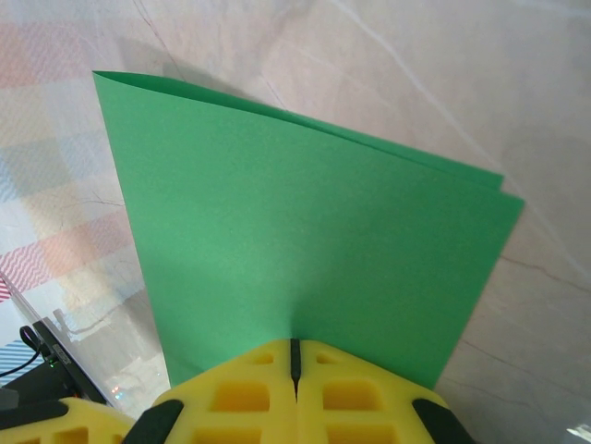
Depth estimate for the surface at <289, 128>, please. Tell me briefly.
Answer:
Looks like 6.5 centimeters.
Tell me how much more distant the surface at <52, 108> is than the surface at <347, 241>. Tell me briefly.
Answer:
7.6 centimeters farther.
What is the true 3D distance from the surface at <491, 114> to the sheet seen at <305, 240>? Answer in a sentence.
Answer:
The distance is about 4.2 centimeters.
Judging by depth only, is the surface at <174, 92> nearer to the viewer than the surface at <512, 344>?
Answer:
no
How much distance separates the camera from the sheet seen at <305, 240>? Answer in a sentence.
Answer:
It's 7.6 centimeters away.
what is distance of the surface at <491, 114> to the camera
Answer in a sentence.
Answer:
The surface at <491, 114> sits about 4.5 centimeters away.
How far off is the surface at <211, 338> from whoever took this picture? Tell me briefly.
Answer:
Approximately 12.6 centimeters.
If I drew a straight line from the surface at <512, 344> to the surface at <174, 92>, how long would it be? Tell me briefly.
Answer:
Estimated: 8.3 centimeters.
